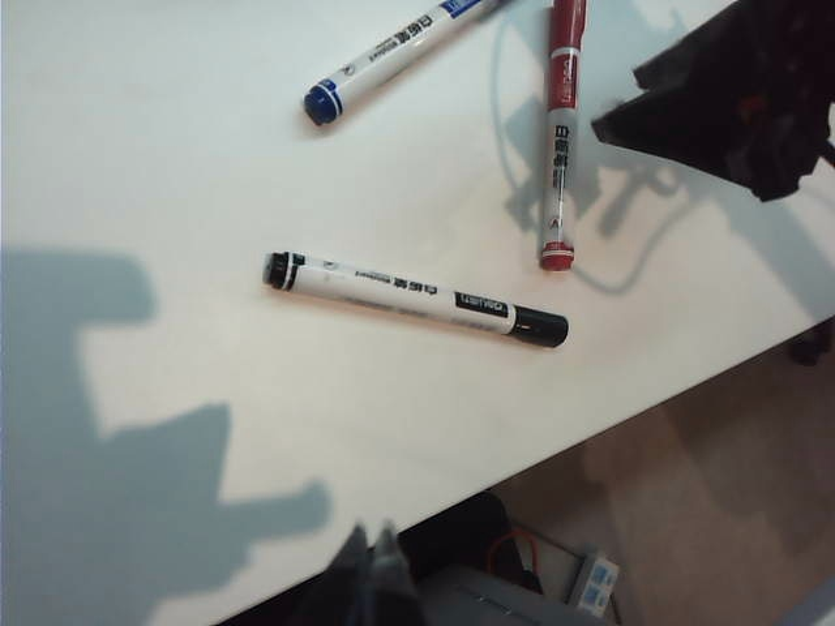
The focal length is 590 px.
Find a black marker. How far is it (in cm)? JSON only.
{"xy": [291, 273], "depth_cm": 23.5}
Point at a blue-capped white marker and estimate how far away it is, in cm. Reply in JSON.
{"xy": [372, 68], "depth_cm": 26.1}
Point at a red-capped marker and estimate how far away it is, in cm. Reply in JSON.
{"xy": [552, 222], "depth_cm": 29.8}
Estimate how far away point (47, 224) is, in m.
0.212
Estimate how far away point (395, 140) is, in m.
0.272
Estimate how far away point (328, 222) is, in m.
0.256
